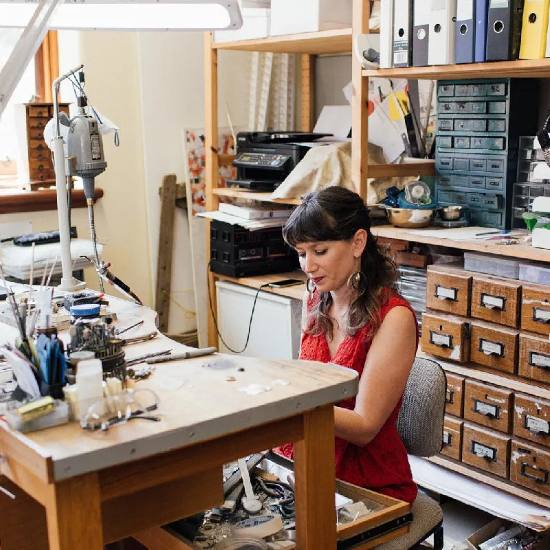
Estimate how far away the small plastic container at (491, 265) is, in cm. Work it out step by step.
Opposite edges: (463, 261), (519, 270)
True span: about 17.4 cm
Apparent span = sqrt((519 - 463)^2 + (270 - 261)^2) = 57 px
Focal length: about 800 px
Distance = focal length * true span / apparent span = 800 * 17.4 / 57 = 244.2 cm
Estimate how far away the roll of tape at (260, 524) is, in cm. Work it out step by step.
Opposite edges: (231, 531), (282, 523)
True span: about 8.8 cm
Apparent span = sqrt((282 - 231)^2 + (531 - 523)^2) = 52 px
Distance = focal length * true span / apparent span = 800 * 8.8 / 52 = 135.4 cm
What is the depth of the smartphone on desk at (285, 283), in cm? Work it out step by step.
Opposite edges: (268, 286), (302, 280)
True span: about 14.6 cm
Apparent span = sqrt((302 - 268)^2 + (286 - 280)^2) = 35 px
Distance = focal length * true span / apparent span = 800 * 14.6 / 35 = 333.7 cm
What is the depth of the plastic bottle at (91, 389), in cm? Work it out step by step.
Opposite edges: (81, 360), (83, 417)
True span: about 8.7 cm
Apparent span = sqrt((83 - 81)^2 + (417 - 360)^2) = 57 px
Distance = focal length * true span / apparent span = 800 * 8.7 / 57 = 122.1 cm
